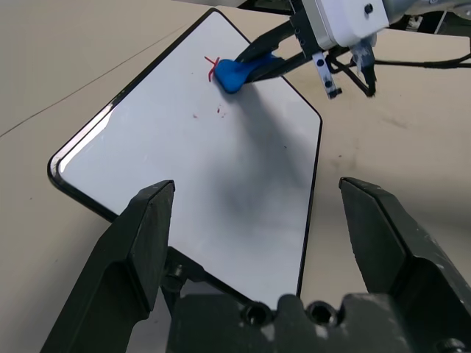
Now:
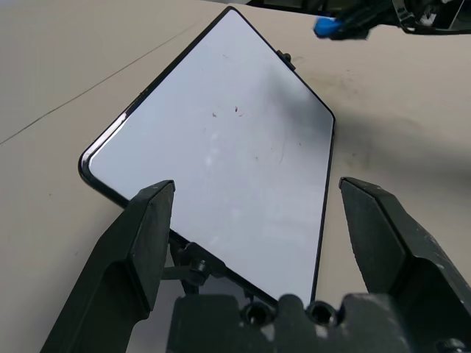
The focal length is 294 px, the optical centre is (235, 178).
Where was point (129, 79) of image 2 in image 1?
[114, 81]
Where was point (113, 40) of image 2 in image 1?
[99, 41]
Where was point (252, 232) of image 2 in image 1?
[234, 236]
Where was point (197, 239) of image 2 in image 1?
[175, 243]
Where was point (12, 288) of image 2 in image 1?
out of view
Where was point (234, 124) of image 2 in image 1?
[216, 126]
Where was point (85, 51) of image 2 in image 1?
[69, 52]
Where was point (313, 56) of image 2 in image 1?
hidden
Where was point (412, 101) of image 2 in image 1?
[397, 103]
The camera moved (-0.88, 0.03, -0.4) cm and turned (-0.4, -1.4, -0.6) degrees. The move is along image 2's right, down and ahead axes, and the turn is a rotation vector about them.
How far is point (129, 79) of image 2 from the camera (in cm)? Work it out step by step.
Same point in image 1: (114, 81)
Lens distortion: small
With the camera's turn undone = (114, 81) rotated by (0.4, 1.4, 0.6) degrees = (123, 78)
Parallax in x = 123 - 129 = -6 px, too small to triangulate
Estimated depth: about 46.5 cm
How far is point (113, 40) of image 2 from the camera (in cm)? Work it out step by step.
Same point in image 1: (99, 41)
Lens distortion: small
With the camera's turn undone = (99, 41) rotated by (0.4, 1.4, 0.6) degrees = (109, 39)
Parallax in x = 109 - 113 = -4 px, too small to triangulate
Estimated depth: about 57.0 cm
